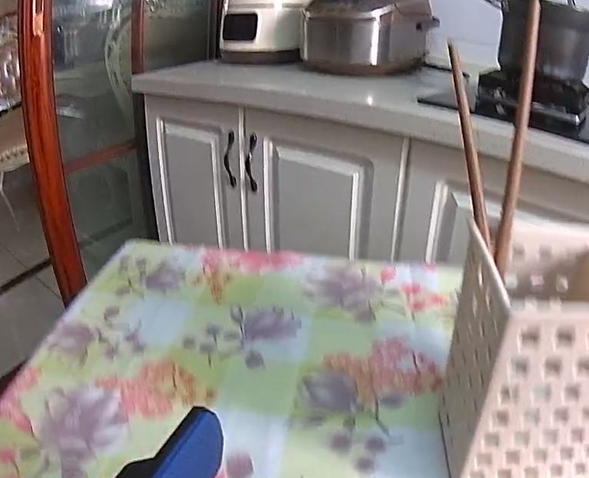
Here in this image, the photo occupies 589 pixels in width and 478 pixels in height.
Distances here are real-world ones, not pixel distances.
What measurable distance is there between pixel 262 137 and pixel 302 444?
2.516 ft

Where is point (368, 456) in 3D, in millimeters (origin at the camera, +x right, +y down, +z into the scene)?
(43, 139, 277)

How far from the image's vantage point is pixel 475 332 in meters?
0.220

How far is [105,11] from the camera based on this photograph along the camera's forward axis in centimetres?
117.1

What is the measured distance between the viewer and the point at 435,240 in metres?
0.811

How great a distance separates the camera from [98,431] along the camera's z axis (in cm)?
29.9

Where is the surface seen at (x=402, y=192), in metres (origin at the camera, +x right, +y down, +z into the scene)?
(0.188, -0.083, 0.815)

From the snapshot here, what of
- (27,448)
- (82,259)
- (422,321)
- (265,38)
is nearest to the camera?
(27,448)

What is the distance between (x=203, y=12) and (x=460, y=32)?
85.7cm

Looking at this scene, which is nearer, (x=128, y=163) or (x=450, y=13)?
(x=450, y=13)

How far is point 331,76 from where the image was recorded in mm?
1030

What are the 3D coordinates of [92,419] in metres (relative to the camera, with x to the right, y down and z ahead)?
(-0.156, 0.125, 0.308)

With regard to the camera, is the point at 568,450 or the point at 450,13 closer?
the point at 568,450

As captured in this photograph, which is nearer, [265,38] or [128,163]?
[265,38]

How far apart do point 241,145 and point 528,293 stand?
0.840 meters

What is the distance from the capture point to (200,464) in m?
0.105

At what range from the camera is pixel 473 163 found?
0.233 m

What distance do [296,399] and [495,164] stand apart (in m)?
0.522

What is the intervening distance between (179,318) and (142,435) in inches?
5.23

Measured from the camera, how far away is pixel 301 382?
0.341 meters

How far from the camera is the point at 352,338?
0.382m

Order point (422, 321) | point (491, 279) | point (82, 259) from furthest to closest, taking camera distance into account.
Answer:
point (82, 259) > point (422, 321) > point (491, 279)

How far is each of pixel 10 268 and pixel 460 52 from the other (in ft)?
6.822
